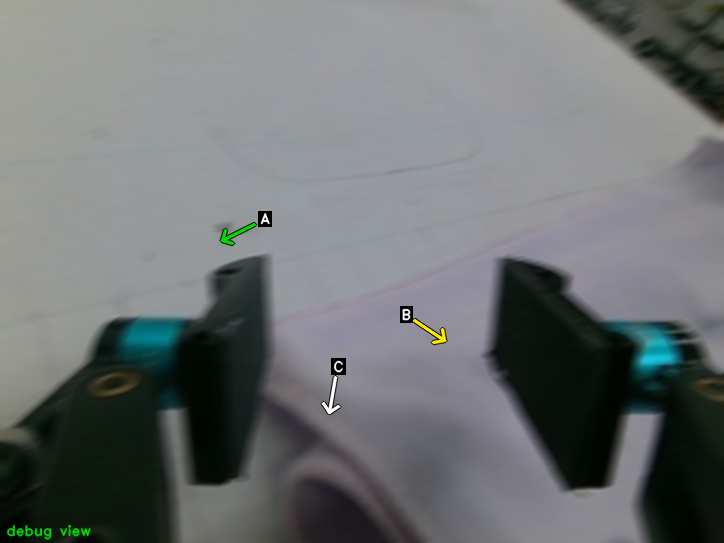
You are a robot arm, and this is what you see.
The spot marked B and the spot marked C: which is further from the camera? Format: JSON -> {"answer": "spot marked B"}
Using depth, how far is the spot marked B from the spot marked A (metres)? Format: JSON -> {"answer_m": 0.080}
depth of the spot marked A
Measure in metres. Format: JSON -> {"answer_m": 0.156}
